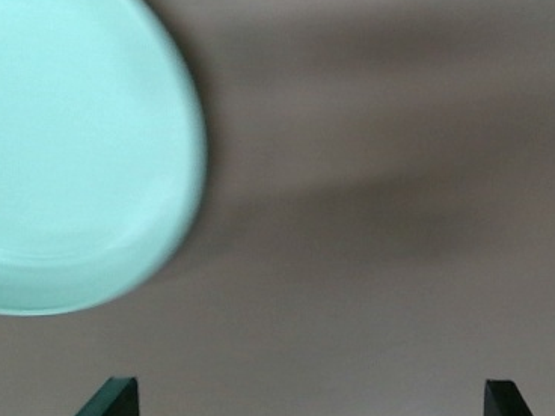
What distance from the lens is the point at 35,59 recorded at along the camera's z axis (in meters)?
0.29

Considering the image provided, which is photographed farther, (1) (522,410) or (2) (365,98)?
(2) (365,98)

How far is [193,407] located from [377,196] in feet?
0.59

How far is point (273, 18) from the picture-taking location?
0.28 metres

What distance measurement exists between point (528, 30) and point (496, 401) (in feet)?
0.65

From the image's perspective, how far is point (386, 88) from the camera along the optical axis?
0.28 m

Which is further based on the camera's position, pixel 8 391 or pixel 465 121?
pixel 8 391

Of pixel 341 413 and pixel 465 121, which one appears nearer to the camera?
pixel 465 121

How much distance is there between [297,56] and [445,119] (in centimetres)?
8.1

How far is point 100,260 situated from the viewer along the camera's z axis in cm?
32.9

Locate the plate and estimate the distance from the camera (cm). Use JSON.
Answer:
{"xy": [14, 103], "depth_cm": 30.0}

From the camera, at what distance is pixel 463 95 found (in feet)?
0.92

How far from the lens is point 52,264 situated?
0.33m

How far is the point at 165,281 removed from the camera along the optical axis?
1.124 ft

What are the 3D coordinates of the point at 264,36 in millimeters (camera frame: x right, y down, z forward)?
(-6, -82, 279)

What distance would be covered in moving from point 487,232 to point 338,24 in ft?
0.46

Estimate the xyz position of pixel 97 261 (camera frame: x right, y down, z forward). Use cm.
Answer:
(-9.5, 2.8, 33.0)

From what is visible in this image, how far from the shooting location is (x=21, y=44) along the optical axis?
0.945 feet
